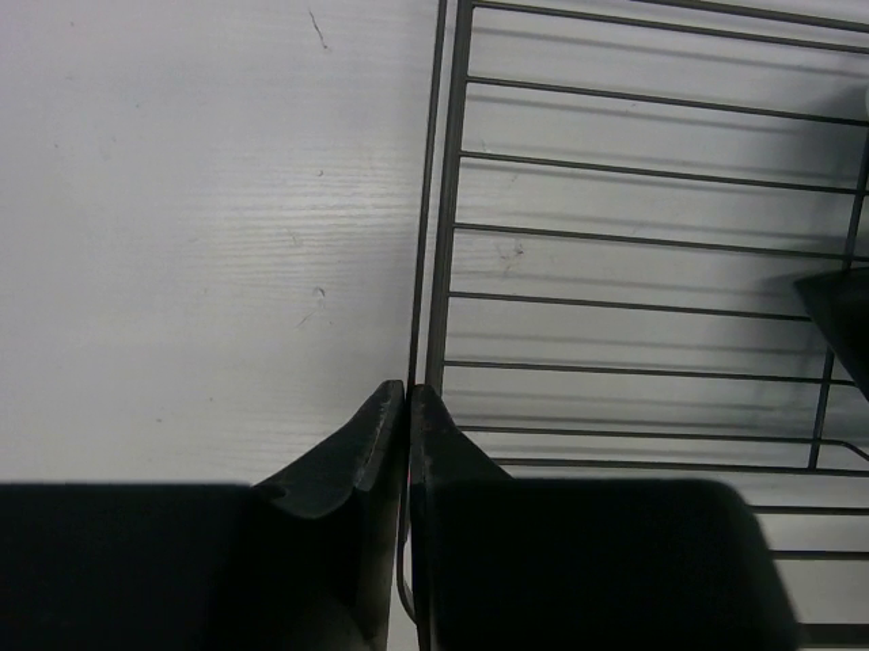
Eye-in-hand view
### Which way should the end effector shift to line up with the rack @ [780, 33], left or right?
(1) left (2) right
(2) right

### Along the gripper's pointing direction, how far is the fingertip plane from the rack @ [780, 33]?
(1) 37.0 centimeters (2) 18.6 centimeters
(2) 18.6 centimeters

